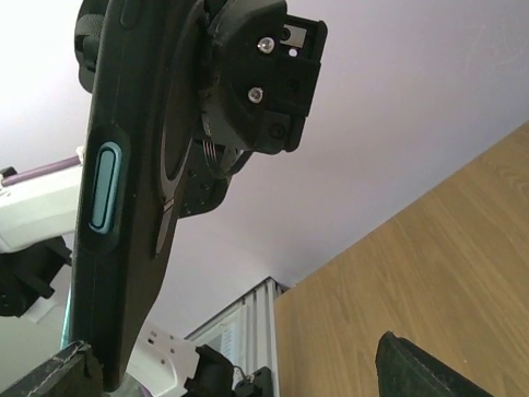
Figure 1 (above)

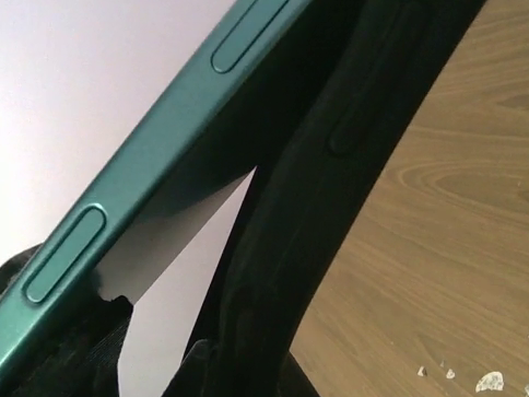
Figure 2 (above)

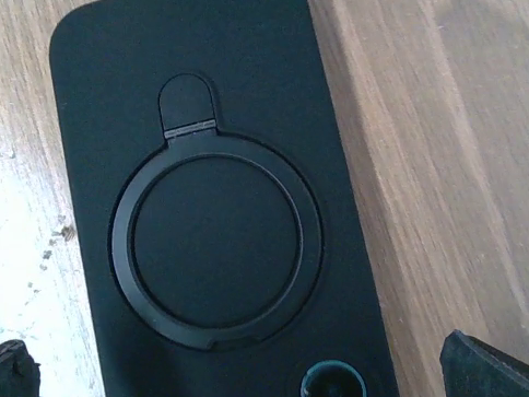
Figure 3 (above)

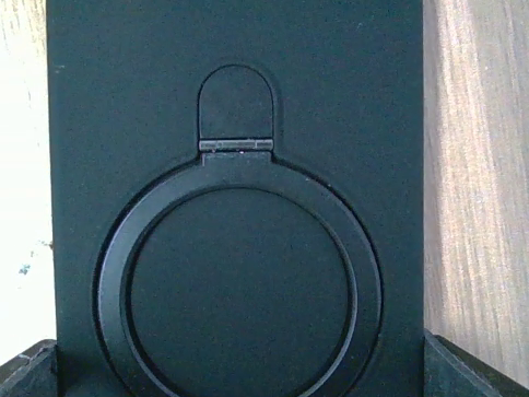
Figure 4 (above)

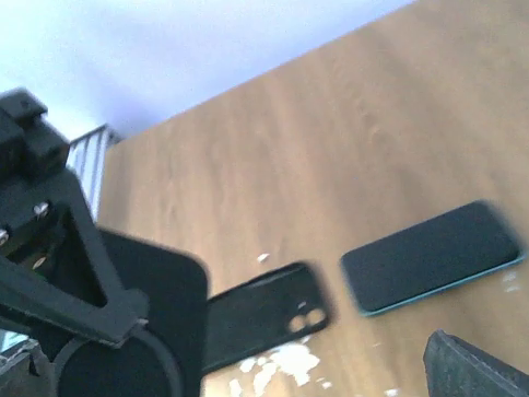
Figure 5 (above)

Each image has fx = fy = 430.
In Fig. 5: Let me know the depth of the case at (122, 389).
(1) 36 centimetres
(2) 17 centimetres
(2) 17 centimetres
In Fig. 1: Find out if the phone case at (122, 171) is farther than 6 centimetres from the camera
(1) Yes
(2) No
(1) Yes
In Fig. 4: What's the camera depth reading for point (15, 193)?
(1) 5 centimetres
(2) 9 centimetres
(2) 9 centimetres
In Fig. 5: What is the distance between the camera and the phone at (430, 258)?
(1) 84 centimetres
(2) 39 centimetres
(2) 39 centimetres
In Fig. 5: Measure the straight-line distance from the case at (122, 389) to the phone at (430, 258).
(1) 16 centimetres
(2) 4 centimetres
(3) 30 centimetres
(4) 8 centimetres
(3) 30 centimetres
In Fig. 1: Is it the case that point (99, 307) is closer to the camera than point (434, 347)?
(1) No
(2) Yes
(2) Yes
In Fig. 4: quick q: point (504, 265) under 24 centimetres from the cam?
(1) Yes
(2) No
(1) Yes
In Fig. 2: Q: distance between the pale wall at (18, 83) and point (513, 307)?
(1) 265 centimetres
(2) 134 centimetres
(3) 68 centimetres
(3) 68 centimetres
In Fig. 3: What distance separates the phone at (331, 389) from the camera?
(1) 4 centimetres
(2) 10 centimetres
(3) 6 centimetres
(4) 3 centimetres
(2) 10 centimetres
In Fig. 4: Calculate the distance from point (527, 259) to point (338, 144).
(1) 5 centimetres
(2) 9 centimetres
(1) 5 centimetres
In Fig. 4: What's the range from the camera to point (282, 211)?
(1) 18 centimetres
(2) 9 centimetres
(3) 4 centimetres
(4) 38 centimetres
(2) 9 centimetres
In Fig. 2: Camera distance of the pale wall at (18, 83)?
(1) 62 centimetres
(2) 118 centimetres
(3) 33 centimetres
(1) 62 centimetres
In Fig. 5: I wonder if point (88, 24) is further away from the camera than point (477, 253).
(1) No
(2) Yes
(2) Yes
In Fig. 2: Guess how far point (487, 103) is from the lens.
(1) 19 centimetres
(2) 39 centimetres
(2) 39 centimetres
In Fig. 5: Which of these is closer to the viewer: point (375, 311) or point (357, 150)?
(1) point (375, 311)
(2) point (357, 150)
(1) point (375, 311)
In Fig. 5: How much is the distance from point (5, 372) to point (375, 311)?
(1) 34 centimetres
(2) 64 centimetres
(1) 34 centimetres
